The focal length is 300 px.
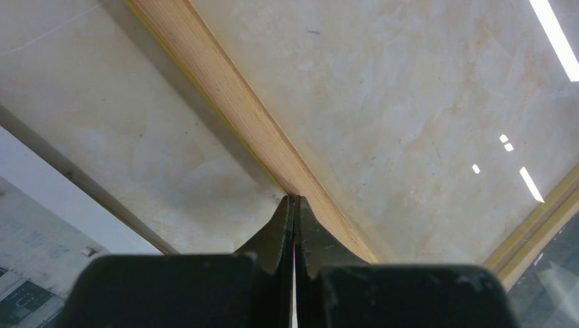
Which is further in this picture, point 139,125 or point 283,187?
point 283,187

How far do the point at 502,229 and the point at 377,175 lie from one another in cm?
18.0

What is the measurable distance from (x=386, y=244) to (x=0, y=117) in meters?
0.222

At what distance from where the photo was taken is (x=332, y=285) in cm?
3.2

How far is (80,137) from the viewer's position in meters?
0.120

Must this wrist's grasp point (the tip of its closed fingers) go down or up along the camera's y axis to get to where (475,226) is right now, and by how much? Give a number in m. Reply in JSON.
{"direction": "down", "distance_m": 0.036}

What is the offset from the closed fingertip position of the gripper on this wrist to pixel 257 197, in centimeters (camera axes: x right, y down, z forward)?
(-2.0, -0.1, 1.3)

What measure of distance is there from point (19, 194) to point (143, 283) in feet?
0.398

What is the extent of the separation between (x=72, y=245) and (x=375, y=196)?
168mm

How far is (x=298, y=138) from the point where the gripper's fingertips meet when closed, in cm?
3.6

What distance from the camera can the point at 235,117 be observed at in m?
0.133

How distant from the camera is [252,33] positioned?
0.136 m

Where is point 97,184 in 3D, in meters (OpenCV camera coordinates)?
(-0.086, 0.009, 0.128)

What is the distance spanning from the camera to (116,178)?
130mm

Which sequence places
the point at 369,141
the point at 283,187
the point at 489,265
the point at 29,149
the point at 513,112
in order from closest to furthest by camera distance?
the point at 29,149 < the point at 283,187 < the point at 369,141 < the point at 513,112 < the point at 489,265

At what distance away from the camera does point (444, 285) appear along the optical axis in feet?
0.102

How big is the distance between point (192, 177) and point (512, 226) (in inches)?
12.08

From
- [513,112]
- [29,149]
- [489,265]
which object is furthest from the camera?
[489,265]

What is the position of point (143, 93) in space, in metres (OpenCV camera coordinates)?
(-0.064, -0.030, 0.125)

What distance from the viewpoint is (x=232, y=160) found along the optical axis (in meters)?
0.150

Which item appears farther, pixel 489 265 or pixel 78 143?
pixel 489 265

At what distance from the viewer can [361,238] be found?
20.2 cm

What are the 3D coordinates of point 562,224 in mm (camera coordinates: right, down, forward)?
(282, 63, 307)

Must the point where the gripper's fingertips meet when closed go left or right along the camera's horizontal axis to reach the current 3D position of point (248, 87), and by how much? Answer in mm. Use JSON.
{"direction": "left", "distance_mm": 21}

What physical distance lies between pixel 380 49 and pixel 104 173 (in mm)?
154

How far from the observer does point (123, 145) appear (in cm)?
12.8
